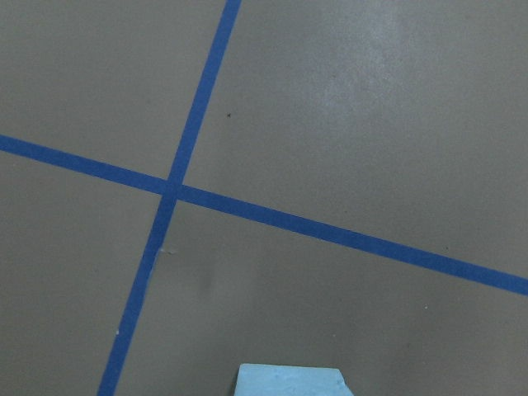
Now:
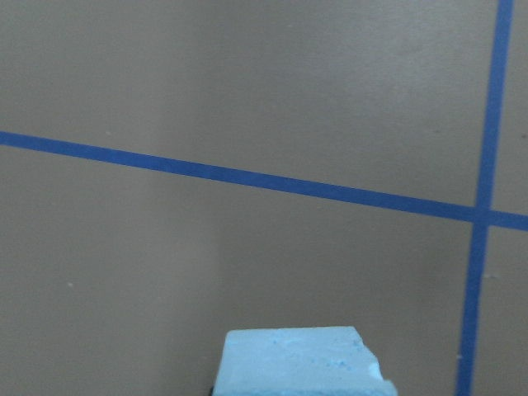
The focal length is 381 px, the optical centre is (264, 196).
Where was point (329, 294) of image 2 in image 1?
[2, 247]
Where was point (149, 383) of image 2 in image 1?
out of view
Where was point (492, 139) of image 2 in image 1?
[199, 101]
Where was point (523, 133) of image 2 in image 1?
[231, 97]
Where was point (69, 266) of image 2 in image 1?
out of view
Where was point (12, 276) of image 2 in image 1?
out of view
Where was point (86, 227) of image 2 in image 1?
out of view
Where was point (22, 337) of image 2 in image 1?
out of view
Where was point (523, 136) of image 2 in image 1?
[231, 101]
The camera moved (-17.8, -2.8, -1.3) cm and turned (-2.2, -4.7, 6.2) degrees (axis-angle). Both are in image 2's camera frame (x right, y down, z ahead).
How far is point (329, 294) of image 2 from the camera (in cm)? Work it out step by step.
In image 1: (2, 247)
Lens distortion: small
With the camera's turn undone = (2, 247) rotated by (2.2, 4.7, -6.2) degrees = (53, 255)
Disparity in x = 53 − 329 = -276 px
Pixels from centre = 53 − 264 = -211 px
Depth = (focal length × move right − pixels from centre × move ahead) ÷ disparity = (381 × (-17.8) − (-211) × (-1.3)) ÷ (-276) = (-6781.8 − 274.3) ÷ (-276) = -7056.1 ÷ (-276) = 25.6 cm
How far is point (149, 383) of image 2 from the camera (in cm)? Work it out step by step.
In image 1: out of view, so can't triangulate
Depth by eye ≈ 26.3 cm
